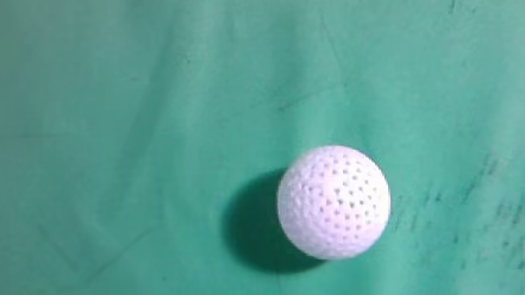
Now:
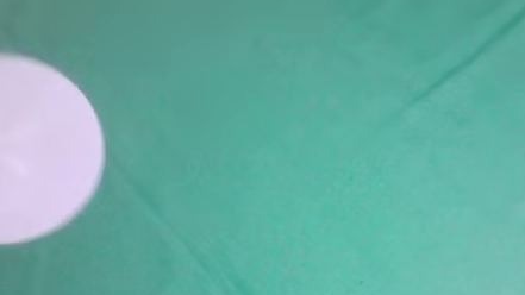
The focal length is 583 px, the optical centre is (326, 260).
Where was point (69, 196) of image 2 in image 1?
out of view
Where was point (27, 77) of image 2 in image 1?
out of view
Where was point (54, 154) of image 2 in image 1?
out of view
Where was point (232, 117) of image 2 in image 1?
out of view
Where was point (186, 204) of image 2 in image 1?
out of view
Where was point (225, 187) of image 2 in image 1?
out of view
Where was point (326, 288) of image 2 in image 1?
out of view
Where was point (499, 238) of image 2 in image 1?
out of view
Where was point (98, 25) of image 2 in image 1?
out of view
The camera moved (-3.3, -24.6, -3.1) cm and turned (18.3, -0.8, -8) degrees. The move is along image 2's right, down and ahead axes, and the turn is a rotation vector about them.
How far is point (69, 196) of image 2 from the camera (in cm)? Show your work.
In image 1: out of view, so can't triangulate
Estimated depth ~ 36.6 cm
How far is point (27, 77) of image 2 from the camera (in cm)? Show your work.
In image 1: out of view, so can't triangulate
Estimated depth ~ 38.3 cm
